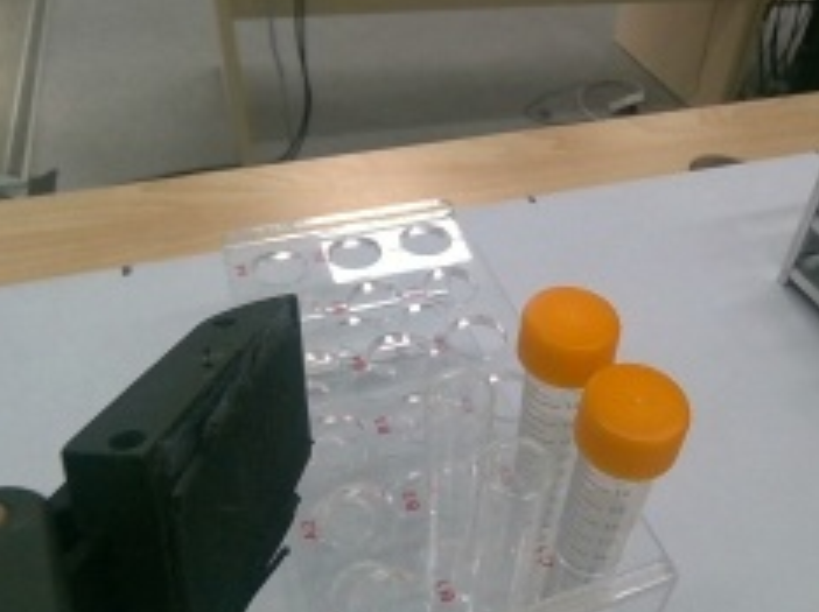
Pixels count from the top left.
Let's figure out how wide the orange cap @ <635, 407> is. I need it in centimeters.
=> 1.9 cm
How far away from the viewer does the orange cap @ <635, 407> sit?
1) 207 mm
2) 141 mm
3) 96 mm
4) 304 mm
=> 2
